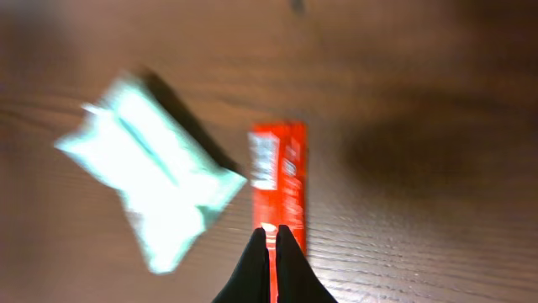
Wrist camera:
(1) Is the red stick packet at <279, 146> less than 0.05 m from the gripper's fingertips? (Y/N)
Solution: N
